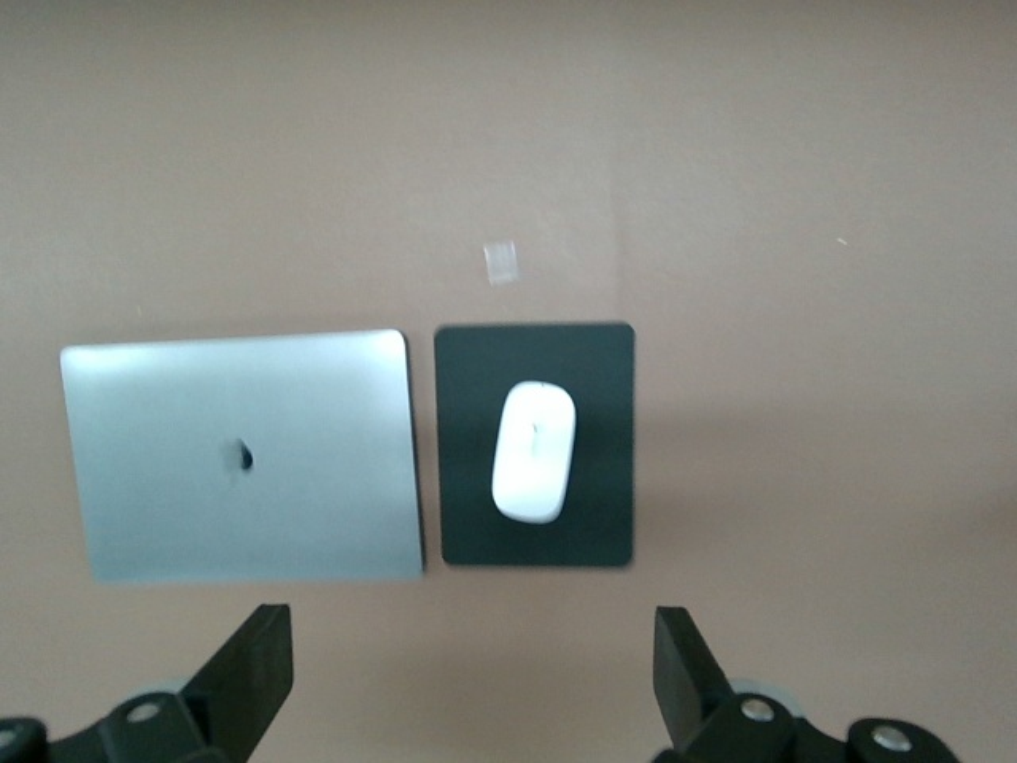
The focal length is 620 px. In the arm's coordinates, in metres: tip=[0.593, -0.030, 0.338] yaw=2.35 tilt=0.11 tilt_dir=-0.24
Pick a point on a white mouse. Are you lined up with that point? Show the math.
White mouse: pixel (537, 414)
Where the gripper would land: (541, 403)
Offset right in the image ≈ -0.003 m
Offset up in the image ≈ -0.009 m
Image right, in the arm's axes = (cos(yaw), sin(yaw)) = (cos(2.35), sin(2.35)) = (-0.703, 0.711)
Image up, in the arm's axes = (-sin(yaw), cos(yaw)) = (-0.711, -0.703)
Move = offset right · image right + offset up · image up = -0.003 · (-0.703, 0.711) + (-0.009) · (-0.711, -0.703) = (0.009, 0.004) m
Target = tip + move = (0.593, -0.030) + (0.009, 0.004) = (0.602, -0.026) m
Length of the move = √(0.009² + 0.004²) = 0.010 m
Lined up (within 0.02 m)? 0.010 < 0.02, so yes
